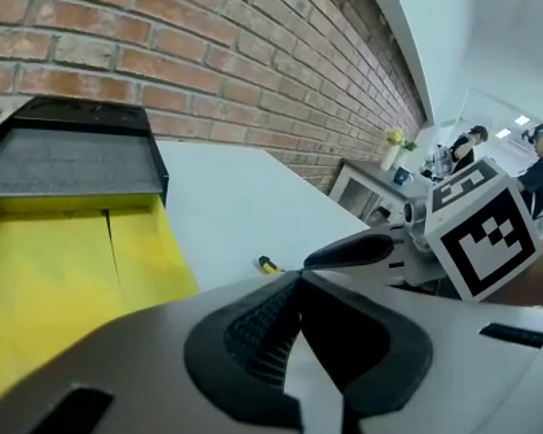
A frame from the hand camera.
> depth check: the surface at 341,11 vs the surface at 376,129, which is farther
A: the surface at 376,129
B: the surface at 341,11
A
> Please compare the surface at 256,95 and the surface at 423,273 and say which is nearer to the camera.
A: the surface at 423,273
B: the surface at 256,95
A
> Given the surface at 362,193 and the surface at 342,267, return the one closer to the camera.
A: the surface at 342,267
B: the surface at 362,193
A
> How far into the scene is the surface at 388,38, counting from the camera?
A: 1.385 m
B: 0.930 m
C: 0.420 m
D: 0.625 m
D
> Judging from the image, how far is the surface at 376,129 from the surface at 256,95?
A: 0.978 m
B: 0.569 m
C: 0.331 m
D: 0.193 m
A
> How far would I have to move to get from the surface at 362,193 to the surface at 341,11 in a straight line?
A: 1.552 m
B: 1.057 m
A
